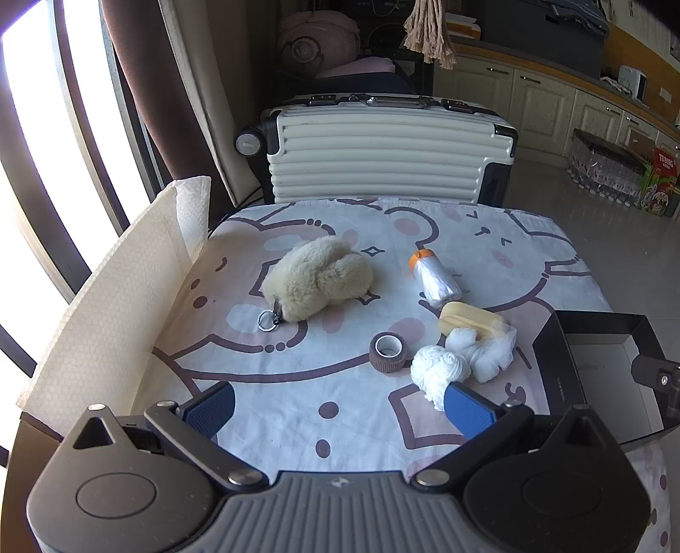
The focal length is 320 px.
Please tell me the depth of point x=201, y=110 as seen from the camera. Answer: Somewhere near 41.4cm.
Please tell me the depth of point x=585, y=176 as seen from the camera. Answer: Somewhere near 100.9cm.
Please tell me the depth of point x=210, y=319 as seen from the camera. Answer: Somewhere near 42.6cm.
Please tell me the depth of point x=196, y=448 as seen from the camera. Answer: Somewhere near 6.8cm.
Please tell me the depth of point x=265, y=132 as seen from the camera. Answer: Somewhere near 49.3cm.
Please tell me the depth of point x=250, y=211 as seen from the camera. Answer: Somewhere near 59.6cm.
